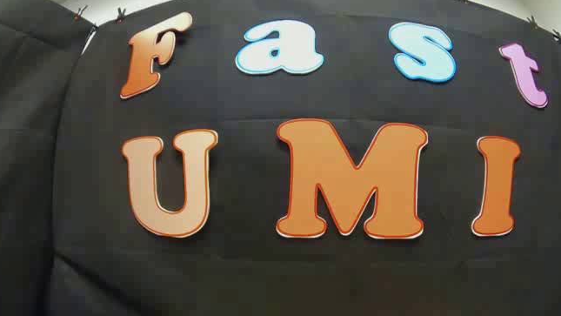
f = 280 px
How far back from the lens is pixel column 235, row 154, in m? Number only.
0.730
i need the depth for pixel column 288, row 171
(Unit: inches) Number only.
27.9
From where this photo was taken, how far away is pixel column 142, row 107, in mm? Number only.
796
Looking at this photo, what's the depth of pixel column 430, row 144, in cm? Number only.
66.6
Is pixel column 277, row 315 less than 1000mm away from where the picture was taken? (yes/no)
Yes
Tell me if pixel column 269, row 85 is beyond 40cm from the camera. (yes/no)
Yes
